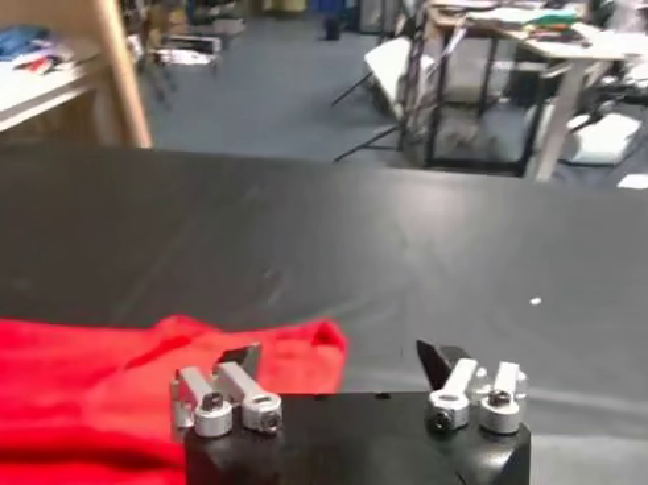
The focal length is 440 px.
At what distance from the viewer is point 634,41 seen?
49.11 inches

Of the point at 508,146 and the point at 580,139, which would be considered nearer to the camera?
the point at 580,139

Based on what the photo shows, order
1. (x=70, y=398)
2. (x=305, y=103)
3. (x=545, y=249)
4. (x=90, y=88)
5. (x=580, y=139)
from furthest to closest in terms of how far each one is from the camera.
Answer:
(x=305, y=103) > (x=580, y=139) > (x=90, y=88) > (x=545, y=249) > (x=70, y=398)

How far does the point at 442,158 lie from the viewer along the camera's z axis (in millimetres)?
2436

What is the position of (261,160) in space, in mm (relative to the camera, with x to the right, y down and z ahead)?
(-87, -115, 609)

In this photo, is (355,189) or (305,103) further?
(305,103)

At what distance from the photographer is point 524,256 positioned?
0.436 metres

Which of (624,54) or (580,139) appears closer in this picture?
(624,54)

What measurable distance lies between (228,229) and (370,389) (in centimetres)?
24.1

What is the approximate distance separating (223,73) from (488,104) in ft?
7.789

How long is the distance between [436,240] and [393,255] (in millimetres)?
54

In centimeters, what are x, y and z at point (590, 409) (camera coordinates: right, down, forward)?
(18.3, 11.4, 29.5)

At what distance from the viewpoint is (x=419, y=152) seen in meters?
2.518

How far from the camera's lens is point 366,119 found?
3092 millimetres

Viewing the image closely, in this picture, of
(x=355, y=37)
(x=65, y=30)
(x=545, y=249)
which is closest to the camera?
(x=545, y=249)

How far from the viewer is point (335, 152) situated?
2.614m

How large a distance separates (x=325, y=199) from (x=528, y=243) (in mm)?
229

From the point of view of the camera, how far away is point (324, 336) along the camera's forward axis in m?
0.332

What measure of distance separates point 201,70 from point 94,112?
3247 millimetres

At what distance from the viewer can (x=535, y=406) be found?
0.973 ft

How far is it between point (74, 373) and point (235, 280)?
15.1cm

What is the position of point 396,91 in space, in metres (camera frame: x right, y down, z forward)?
(0.496, -1.034, 2.992)

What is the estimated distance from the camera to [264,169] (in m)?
0.585
